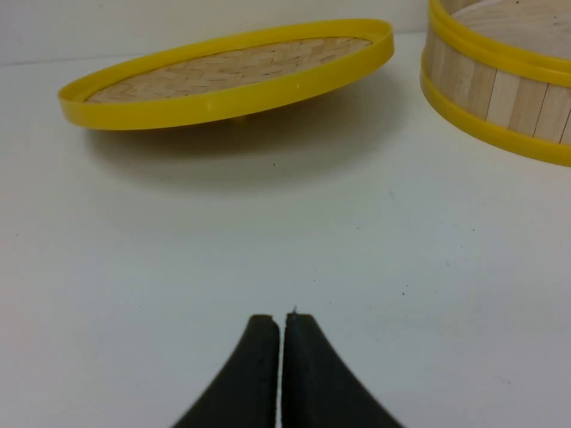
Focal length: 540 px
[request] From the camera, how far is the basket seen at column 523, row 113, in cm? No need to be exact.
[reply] 35 cm
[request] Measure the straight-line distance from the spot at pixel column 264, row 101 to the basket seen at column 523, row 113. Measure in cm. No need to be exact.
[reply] 17 cm
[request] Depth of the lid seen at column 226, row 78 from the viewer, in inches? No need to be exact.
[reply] 17 in
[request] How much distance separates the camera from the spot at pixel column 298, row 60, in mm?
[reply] 434 mm
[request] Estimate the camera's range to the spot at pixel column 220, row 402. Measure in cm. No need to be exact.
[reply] 8 cm
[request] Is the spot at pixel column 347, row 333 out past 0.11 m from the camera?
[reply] yes
